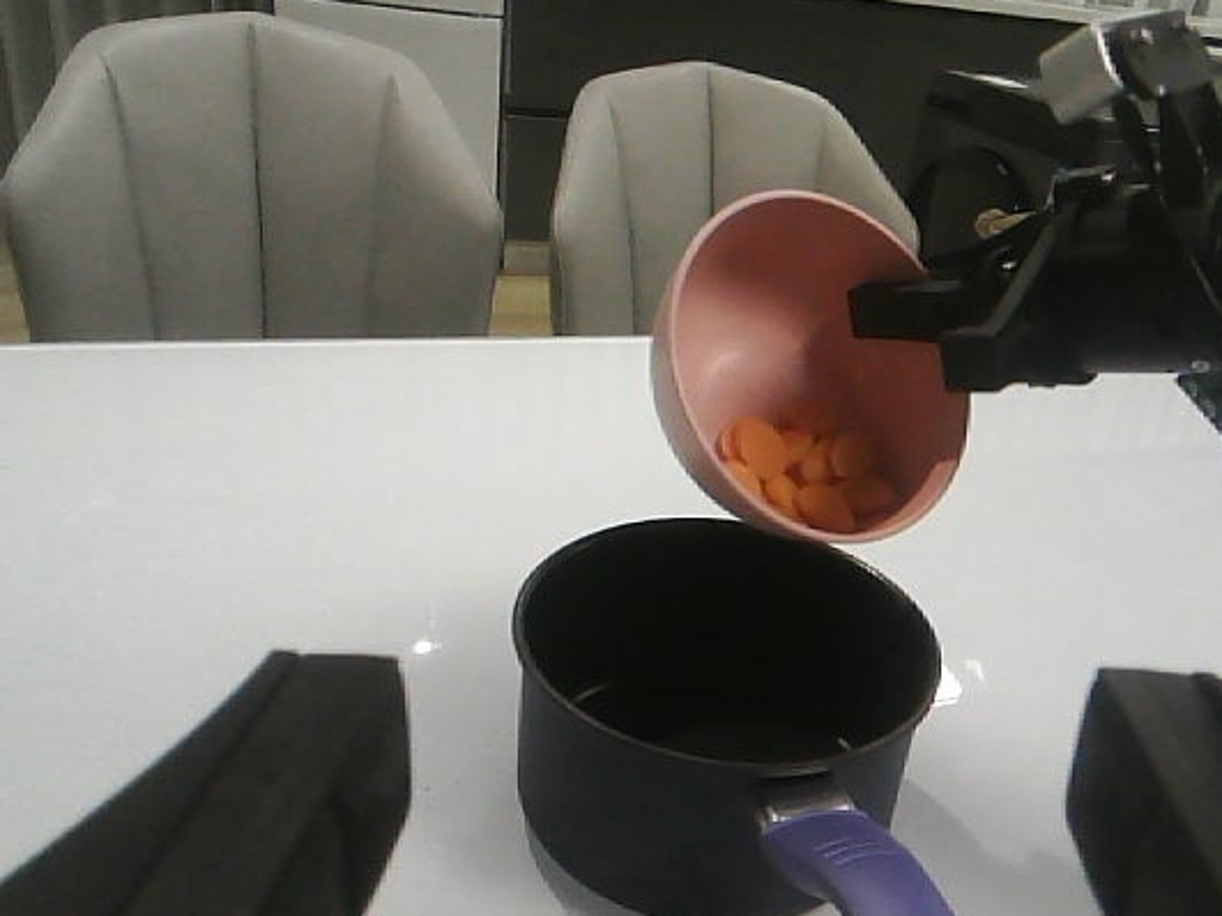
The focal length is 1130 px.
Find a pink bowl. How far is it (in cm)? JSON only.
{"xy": [753, 337], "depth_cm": 45.2}
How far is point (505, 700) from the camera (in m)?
0.520
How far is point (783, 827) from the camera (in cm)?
36.3
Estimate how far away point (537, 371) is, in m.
0.873
